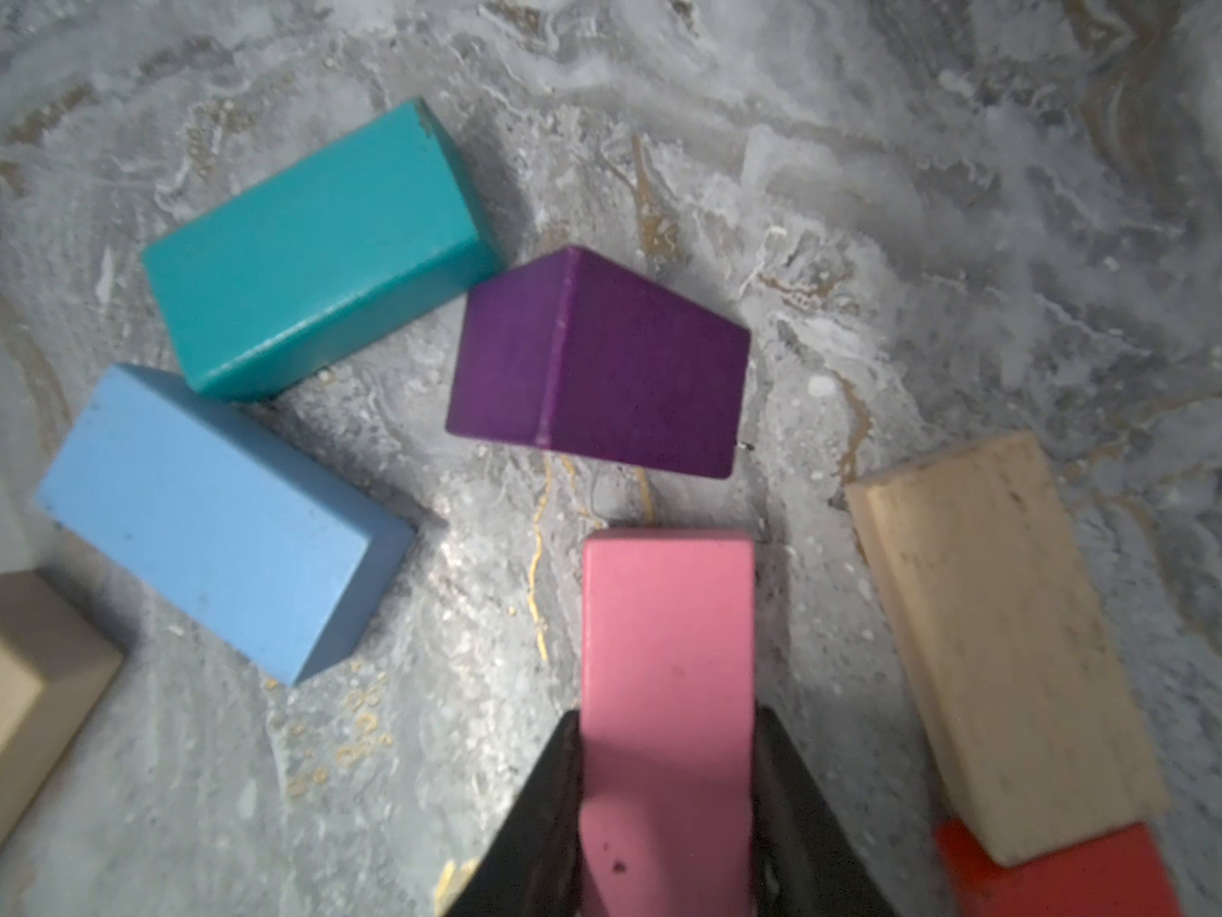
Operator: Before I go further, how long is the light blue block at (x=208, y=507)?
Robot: about 59 millimetres
